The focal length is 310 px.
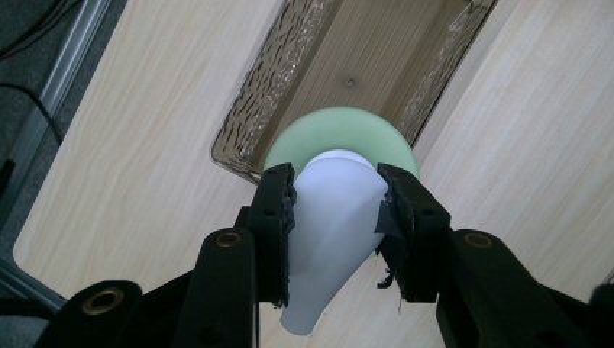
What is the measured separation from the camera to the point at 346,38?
0.33 m

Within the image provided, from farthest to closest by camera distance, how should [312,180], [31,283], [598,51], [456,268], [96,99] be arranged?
[31,283]
[96,99]
[598,51]
[312,180]
[456,268]

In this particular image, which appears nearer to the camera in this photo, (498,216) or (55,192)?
(498,216)

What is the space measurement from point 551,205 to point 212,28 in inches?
16.16

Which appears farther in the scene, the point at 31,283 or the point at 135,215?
the point at 31,283

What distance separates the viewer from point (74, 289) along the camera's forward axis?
0.39 metres

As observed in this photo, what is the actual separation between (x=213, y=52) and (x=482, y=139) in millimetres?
307

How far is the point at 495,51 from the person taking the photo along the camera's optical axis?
0.32 metres

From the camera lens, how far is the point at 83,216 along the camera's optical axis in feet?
1.26

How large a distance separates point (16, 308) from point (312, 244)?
143.8 cm

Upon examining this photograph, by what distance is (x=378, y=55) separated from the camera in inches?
13.00

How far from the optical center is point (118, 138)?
0.37 metres

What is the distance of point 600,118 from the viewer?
0.31 metres

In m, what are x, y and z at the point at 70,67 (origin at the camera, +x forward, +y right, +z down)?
(1.032, -0.781, -0.352)

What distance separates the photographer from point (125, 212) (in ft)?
1.24

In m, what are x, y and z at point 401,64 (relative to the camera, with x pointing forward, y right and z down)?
(0.329, 0.101, -0.114)

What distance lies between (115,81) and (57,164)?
5.01 inches
